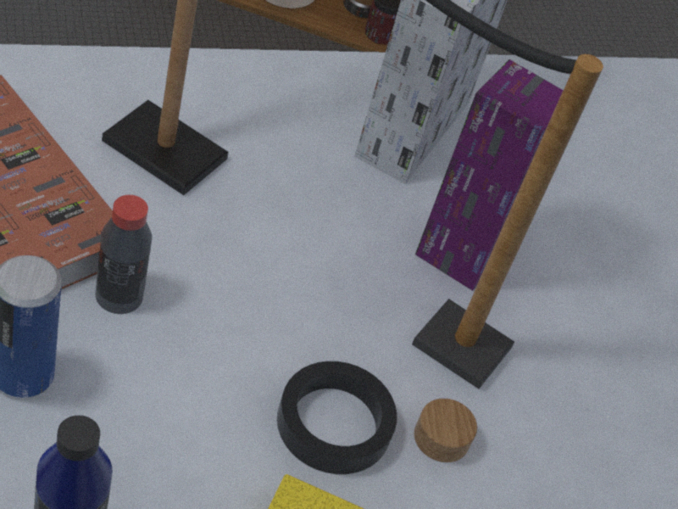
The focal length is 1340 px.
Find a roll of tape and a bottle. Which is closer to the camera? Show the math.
Roll of tape: pixel (322, 450), depth ≈ 114.3 cm
Bottle: pixel (74, 468), depth ≈ 94.7 cm
Comparison: 94.7 < 114.3
Closer to the camera: bottle
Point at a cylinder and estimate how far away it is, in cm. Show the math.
Position in the image: (445, 430)
Opposite edges: (431, 458), (459, 402)
Apparent size = √((459 − 431)² + (458 − 402)²) = 63 px
Actual size ≈ 5.7 cm
Depth = focal length × actual size ÷ apparent size = 1340 × 5.7 ÷ 63 = 121.2 cm
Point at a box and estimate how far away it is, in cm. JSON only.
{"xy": [486, 171], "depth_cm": 122.9}
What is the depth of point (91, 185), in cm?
127.4
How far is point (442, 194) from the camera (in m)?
1.276
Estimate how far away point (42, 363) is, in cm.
111.3
